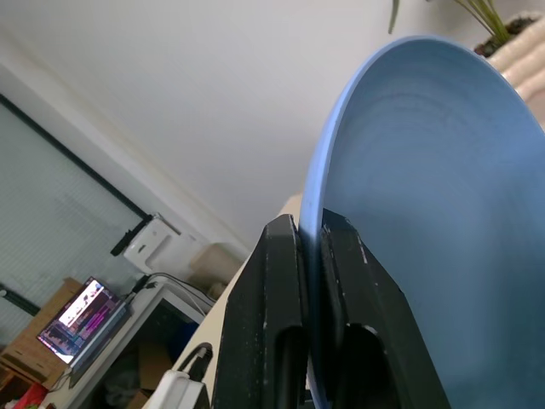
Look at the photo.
Question: What's the range from the camera to the surface at (491, 130)? Give it in millimetres. Just the number.
Answer: 169

Question: depth from camera for the surface at (283, 249)
Give it in millimetres. Just the number.
Answer: 72

Question: Next: the surface at (534, 98) or the surface at (465, 194), which is closer to the camera?
Answer: surface at (465, 194)

